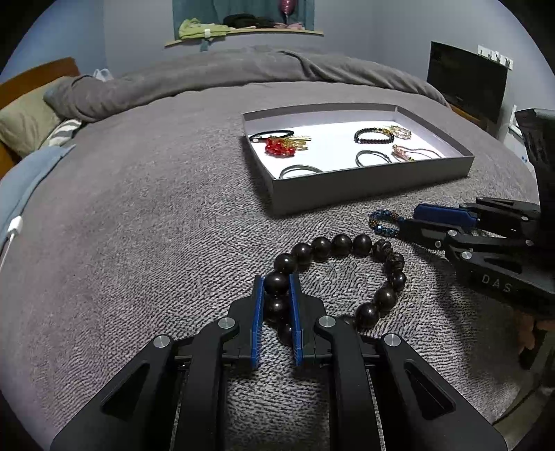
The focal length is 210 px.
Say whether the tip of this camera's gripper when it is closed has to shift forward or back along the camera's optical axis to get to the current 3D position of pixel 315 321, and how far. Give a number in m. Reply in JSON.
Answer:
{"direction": "back", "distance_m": 0.052}

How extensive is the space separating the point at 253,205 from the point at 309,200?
0.048 meters

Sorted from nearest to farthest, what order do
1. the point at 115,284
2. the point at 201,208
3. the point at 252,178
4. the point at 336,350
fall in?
the point at 336,350 < the point at 115,284 < the point at 201,208 < the point at 252,178

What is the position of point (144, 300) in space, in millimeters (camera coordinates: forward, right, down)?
(116, -87, 47)

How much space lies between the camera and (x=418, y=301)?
0.354 ft

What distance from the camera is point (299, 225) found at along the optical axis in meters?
0.163

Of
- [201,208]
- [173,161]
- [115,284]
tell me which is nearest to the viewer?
[115,284]

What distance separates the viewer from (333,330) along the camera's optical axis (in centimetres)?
7.2

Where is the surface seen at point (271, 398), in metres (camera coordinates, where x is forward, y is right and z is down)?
(0.078, -0.003, 0.079)

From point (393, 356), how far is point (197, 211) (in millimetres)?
175

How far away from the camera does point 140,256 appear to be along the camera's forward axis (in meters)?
0.143

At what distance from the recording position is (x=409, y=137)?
0.278 meters

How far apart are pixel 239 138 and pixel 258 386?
287mm

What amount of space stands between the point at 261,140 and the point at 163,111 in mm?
388

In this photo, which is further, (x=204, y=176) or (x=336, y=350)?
(x=204, y=176)

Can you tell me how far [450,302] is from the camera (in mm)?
103

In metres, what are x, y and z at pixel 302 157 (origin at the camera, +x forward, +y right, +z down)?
(0.238, 0.030, -0.084)

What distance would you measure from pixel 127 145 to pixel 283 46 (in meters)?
1.186

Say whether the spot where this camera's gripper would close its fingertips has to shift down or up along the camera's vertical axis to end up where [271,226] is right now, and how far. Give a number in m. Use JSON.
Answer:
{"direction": "up", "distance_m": 0.037}

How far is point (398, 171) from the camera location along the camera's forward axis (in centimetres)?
16.9

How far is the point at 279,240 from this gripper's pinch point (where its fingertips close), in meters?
0.035

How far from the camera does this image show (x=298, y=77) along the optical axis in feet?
1.991

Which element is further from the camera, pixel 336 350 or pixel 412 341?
pixel 412 341

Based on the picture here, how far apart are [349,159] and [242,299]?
0.676ft

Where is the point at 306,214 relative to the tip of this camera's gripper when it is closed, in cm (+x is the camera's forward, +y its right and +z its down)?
(4.1, 2.3, -4.7)

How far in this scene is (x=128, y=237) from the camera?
0.519 ft

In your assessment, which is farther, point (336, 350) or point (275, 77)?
point (275, 77)
